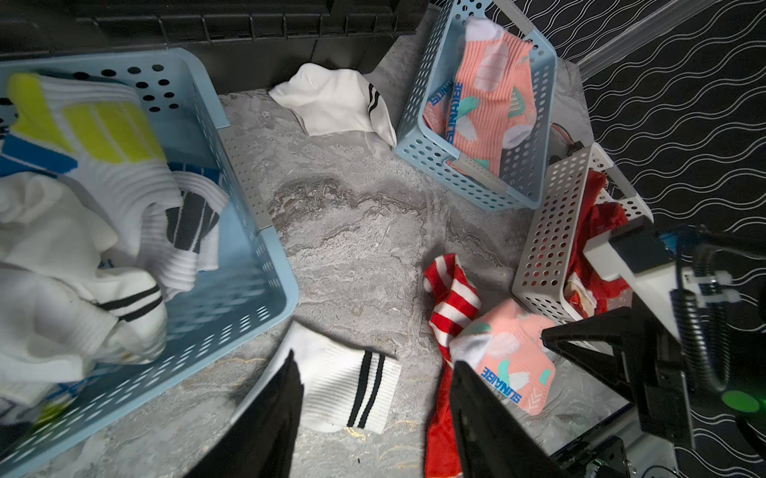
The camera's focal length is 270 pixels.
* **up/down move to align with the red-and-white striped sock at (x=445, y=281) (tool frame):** 5.1 in down.
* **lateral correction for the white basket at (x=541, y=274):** Right.
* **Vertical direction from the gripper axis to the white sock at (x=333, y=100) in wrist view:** Up.
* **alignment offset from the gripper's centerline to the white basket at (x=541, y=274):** 9.5 in to the right and 5.8 in down.
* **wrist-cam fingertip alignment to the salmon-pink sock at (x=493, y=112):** 6.4 in to the right and 2.1 in up.
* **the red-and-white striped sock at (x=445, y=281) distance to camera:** 13.9 in.
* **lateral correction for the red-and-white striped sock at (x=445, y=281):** Right.
